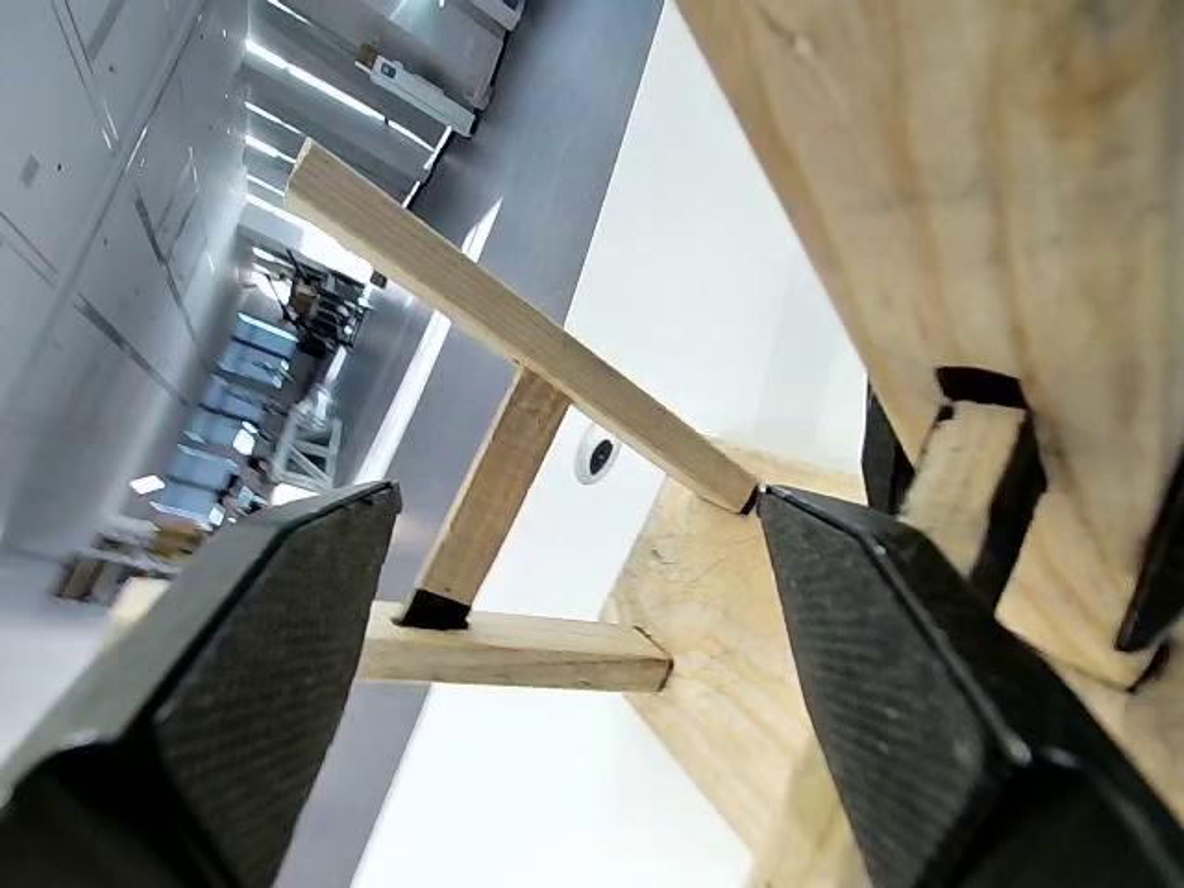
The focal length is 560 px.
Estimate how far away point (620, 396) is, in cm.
22.2
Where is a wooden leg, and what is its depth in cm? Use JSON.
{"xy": [330, 195], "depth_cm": 15.7}
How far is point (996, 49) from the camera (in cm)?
4.2
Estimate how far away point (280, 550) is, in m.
0.07
